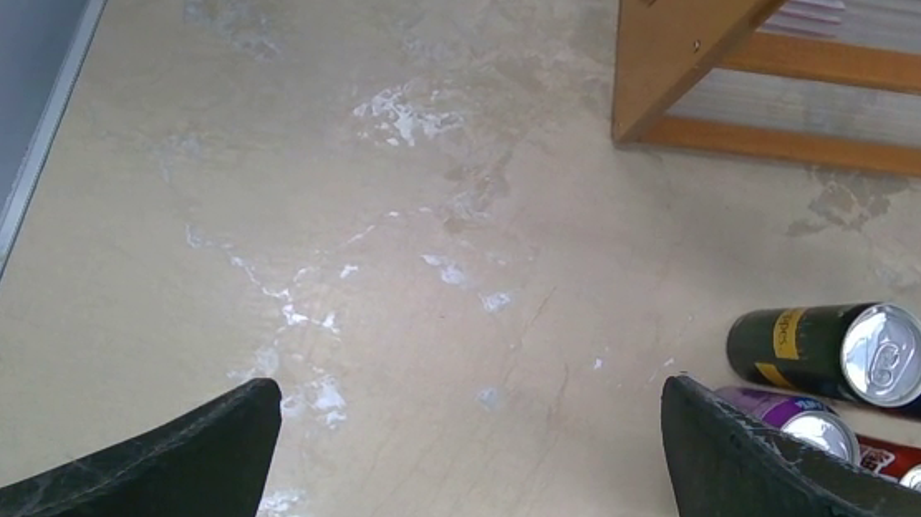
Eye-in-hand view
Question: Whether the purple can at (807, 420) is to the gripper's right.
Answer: yes

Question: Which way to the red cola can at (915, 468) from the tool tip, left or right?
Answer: right

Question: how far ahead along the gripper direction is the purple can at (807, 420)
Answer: ~110 mm

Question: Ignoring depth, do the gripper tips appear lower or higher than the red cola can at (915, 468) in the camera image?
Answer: higher

